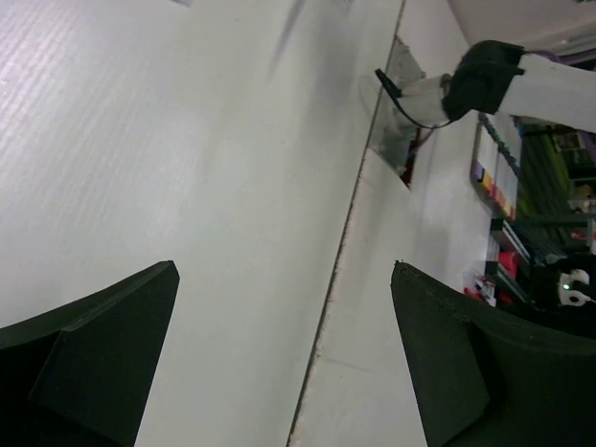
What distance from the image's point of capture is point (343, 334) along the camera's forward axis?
0.472 meters

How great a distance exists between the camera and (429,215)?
2.146 feet

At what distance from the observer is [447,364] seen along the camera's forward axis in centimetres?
9.4

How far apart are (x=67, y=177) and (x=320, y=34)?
33.6cm

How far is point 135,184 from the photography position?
29.3cm

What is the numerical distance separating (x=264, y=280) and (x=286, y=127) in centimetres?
16.7

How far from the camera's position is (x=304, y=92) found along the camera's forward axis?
0.433 meters

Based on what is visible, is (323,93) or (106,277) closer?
(106,277)

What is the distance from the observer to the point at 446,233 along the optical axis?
2.296ft

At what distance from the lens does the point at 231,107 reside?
1.179ft

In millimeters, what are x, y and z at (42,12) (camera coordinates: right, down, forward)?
(-171, -141, 250)

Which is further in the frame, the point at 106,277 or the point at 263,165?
the point at 263,165

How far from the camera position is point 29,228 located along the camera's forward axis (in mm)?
243

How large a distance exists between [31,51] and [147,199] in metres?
0.122

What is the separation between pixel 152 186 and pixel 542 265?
1119 millimetres

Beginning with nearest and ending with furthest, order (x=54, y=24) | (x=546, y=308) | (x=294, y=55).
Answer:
(x=54, y=24) < (x=294, y=55) < (x=546, y=308)

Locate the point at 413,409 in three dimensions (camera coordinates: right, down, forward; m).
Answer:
(0.186, 0.300, 0.600)

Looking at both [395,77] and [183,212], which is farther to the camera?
[395,77]

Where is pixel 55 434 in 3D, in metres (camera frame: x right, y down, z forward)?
(-0.051, 0.044, 0.077)

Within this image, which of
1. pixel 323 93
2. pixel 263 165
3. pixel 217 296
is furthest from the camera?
pixel 323 93

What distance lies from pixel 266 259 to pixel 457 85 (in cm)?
32.9

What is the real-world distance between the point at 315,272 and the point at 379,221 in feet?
0.486

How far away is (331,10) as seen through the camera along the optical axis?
1.543 ft
